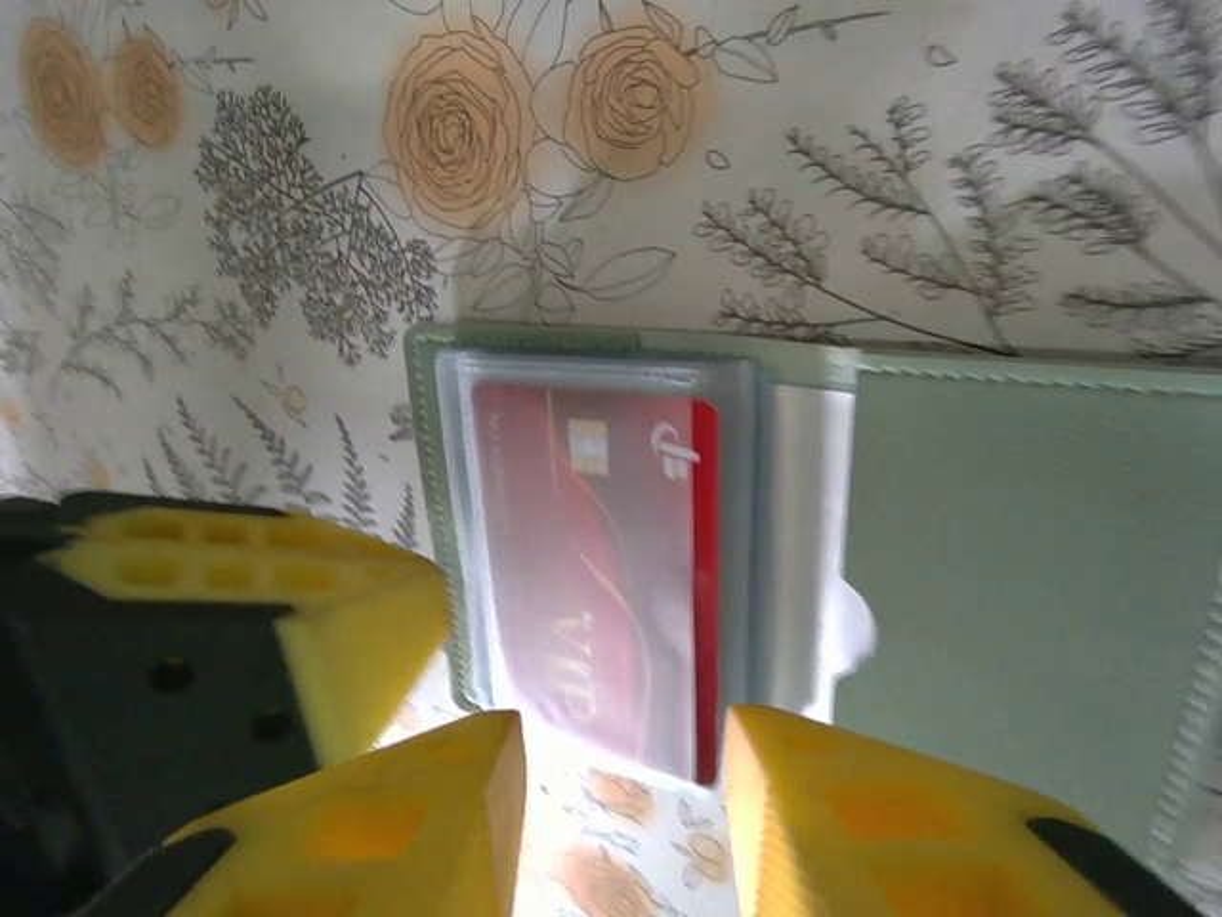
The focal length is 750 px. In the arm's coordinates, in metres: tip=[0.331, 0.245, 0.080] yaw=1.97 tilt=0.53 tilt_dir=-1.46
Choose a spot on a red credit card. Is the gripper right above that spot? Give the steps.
Red credit card: pixel (600, 505)
Going straight down, the gripper lands at: (776, 560)
Gap right in the picture ≈ -0.034 m
Gap up in the picture ≈ 0.009 m
Picture right, in the arm's axes = (cos(yaw), sin(yaw)) = (cos(1.97), sin(1.97)) = (-0.389, 0.921)
Picture up, in the arm's axes = (-sin(yaw), cos(yaw)) = (-0.921, -0.389)
Move = gap right · picture right + gap up · picture up = -0.034 · (-0.389, 0.921) + 0.009 · (-0.921, -0.389) = (0.005, -0.035) m
Target = tip + move = (0.331, 0.245) + (0.005, -0.035) = (0.336, 0.210) m
Distance to move = √(0.005² + (-0.035)²) = 0.035 m
Lined up (within 0.02 m)? 0.035 ≥ 0.02, so no
